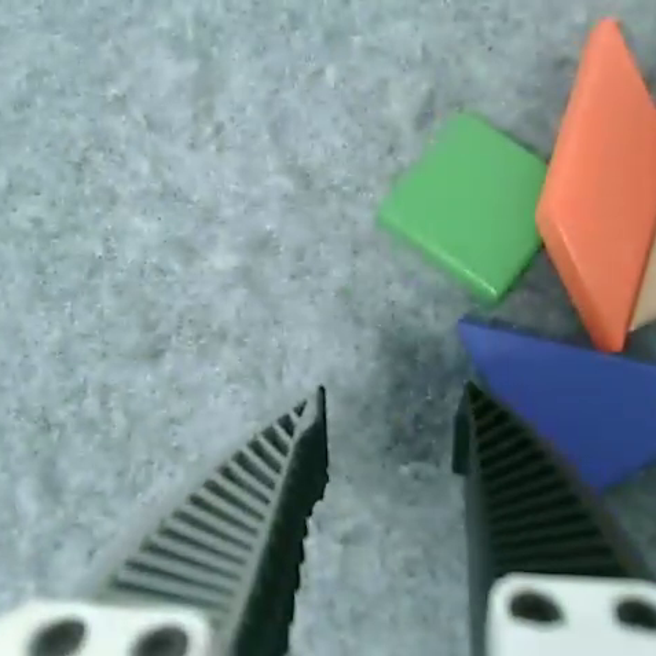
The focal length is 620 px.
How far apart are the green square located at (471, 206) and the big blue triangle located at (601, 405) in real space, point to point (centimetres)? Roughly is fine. 5
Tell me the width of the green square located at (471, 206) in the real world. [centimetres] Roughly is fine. 3
